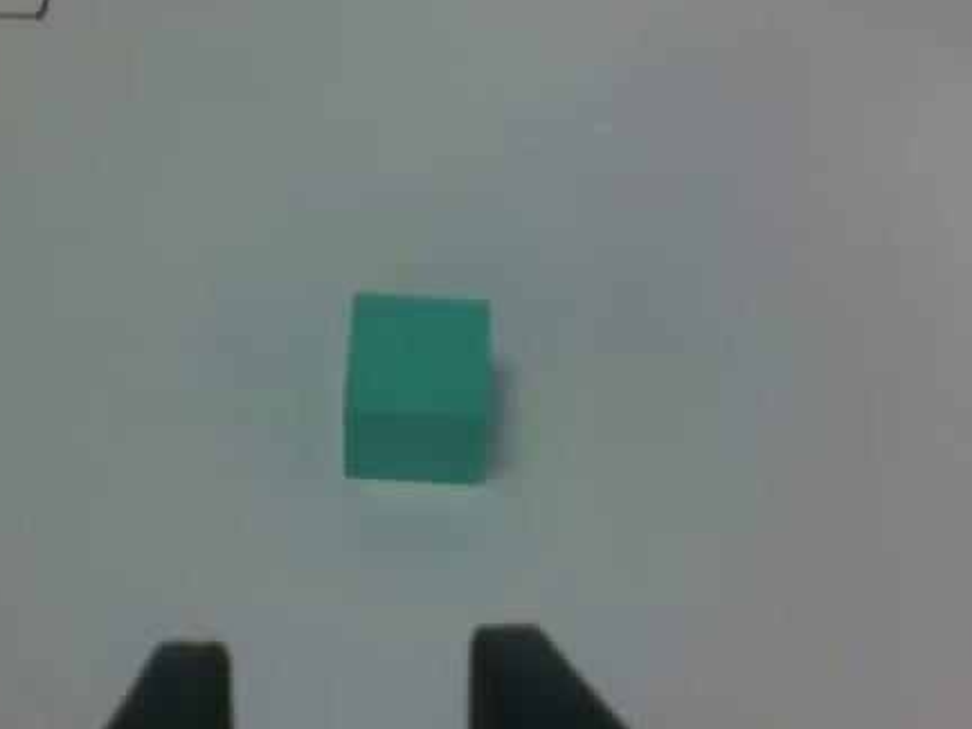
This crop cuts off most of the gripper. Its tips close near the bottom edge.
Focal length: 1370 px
- the teal cube along-axis distance ahead of gripper (mm): 246
- the teal cube sideways correction (mm; use signs: + is right): 41
